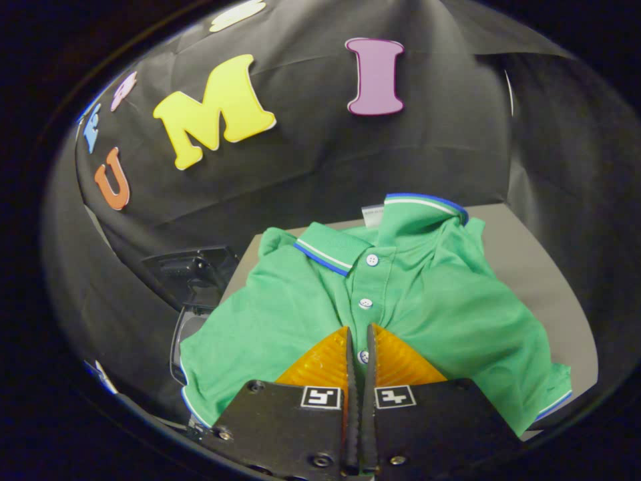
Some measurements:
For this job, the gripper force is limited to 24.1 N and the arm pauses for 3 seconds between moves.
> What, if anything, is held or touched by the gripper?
Nothing is clearly held; contact is unclear
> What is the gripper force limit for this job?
The gripper force is limited to 24.1 N.
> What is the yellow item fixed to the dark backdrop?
The letter M
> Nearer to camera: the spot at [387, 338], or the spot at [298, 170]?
In this photo, of the spot at [387, 338] and the spot at [298, 170], the one closer to the camera is the spot at [387, 338].
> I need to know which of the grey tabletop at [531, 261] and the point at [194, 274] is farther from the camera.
Comparing the grey tabletop at [531, 261] with the point at [194, 274], the object at greater depth is the point at [194, 274].
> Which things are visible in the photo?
Polo shirt, letters, dark cloth, grey surface, gripper
